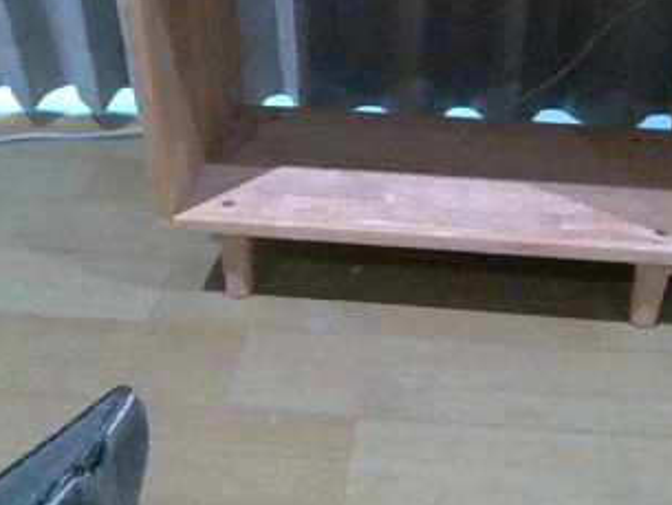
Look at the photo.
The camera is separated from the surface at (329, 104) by 118.2 centimeters.
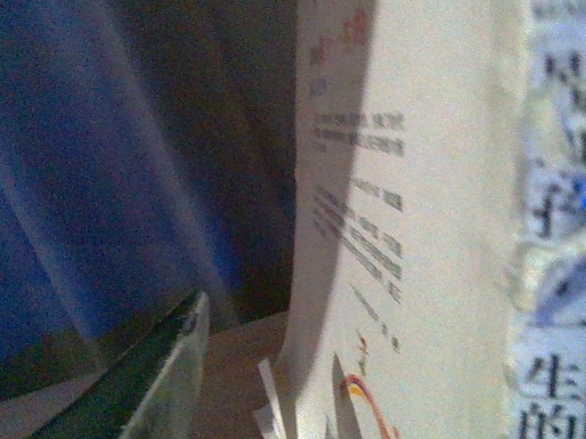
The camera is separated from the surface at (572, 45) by 4.8 centimeters.
